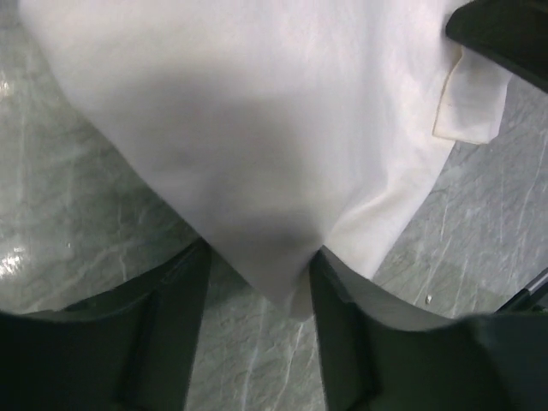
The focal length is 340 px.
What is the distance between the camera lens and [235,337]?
177 mm

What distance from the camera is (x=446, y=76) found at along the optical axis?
0.180 m

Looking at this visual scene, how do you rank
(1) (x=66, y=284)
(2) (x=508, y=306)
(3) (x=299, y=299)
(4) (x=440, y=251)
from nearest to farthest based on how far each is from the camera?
(1) (x=66, y=284), (3) (x=299, y=299), (4) (x=440, y=251), (2) (x=508, y=306)

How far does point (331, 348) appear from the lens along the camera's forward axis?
9.1 cm

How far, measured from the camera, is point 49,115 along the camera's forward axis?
0.116 m

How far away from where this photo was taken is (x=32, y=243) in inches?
4.74

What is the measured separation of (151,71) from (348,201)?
9.6cm

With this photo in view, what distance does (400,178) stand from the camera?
178mm

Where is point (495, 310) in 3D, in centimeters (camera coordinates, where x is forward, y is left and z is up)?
(34.8, -23.3, -10.8)

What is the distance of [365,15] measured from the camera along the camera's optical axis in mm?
141

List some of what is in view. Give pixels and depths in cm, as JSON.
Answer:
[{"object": "cream cloth", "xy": [257, 145], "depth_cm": 12.6}]

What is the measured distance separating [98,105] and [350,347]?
4.22 inches

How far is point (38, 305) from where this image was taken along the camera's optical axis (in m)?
0.125

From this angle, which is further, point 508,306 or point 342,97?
point 508,306

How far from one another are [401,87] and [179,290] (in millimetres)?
143

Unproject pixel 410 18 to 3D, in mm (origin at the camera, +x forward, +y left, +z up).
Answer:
(162, -67, 92)

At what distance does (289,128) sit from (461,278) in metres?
0.251

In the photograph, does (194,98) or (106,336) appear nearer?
(106,336)
